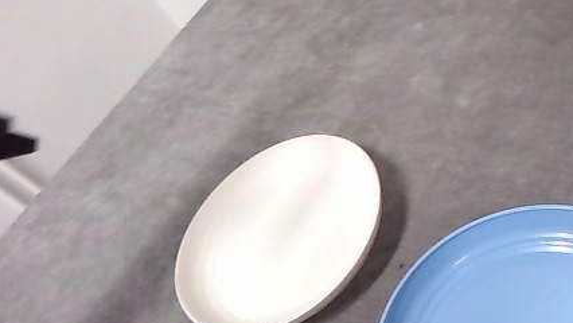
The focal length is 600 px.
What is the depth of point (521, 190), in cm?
45.0
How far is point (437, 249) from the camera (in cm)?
41.6
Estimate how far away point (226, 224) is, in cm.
55.7
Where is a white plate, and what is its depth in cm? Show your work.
Pixel: (280, 234)
Opposite edges: (194, 322), (364, 152)
Size in pixels = sqrt((364 - 194)**2 + (322 - 152)**2) = 240 px
Actual size ~ 19.6 cm
Distance from the camera = focal length * actual size / size in pixels = 600 * 19.6 / 240 = 49.0 cm
